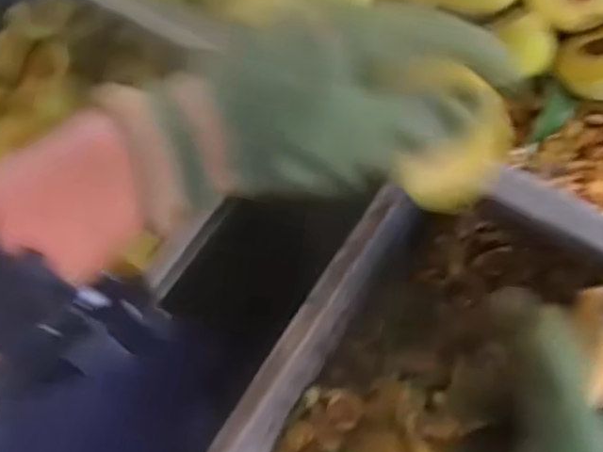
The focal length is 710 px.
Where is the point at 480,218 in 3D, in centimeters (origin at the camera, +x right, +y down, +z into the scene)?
(16.2, -0.7, 63.1)

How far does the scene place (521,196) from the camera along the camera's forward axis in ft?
1.209

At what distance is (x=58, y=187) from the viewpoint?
9.77 inches

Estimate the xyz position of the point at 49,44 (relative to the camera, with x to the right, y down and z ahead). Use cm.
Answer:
(-23.3, -17.0, 66.3)

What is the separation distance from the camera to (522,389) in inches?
10.62

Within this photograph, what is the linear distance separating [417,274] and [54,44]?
39.7 centimetres

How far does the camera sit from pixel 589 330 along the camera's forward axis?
273 millimetres

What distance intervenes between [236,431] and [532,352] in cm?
28.4

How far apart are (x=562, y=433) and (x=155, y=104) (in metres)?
0.187

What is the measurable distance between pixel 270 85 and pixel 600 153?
0.237 meters

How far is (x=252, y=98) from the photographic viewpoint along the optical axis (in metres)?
0.252

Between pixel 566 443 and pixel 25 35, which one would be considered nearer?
pixel 566 443

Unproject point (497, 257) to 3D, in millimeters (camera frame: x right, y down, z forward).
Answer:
(179, 28, 635)

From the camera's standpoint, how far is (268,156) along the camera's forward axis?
0.259 metres

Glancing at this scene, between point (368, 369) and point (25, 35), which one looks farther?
point (25, 35)

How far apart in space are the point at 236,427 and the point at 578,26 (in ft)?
1.137

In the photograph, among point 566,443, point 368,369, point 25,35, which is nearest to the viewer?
point 566,443

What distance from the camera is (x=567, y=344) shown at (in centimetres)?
26.7

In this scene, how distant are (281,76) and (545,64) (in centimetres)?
22.8

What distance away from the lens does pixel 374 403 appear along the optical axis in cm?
58.9

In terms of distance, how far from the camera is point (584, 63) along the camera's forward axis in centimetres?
40.1

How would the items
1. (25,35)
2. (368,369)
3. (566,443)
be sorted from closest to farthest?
(566,443) → (368,369) → (25,35)
